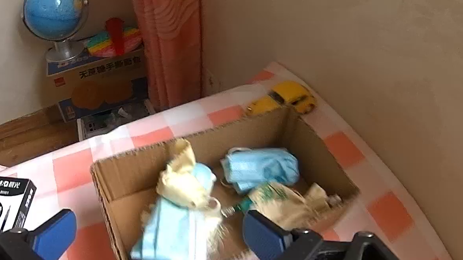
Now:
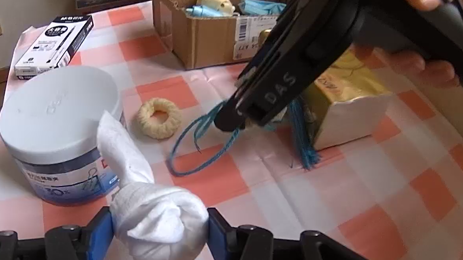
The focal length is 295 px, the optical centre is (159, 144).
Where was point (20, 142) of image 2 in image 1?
out of view
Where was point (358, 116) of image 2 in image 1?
out of view
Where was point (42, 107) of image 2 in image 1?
out of view
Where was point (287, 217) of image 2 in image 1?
out of view
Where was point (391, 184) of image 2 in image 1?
out of view
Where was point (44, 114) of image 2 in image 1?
out of view
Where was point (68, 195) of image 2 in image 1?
out of view
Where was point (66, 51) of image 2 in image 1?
out of view
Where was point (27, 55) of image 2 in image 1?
out of view
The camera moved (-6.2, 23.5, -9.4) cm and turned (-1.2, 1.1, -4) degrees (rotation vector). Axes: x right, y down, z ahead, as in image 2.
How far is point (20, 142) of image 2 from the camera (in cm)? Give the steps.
Same point in image 1: out of view, so can't triangulate
Estimated depth: about 18.6 cm
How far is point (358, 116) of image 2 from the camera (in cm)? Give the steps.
Same point in image 1: out of view, so can't triangulate
Estimated depth: about 23.0 cm
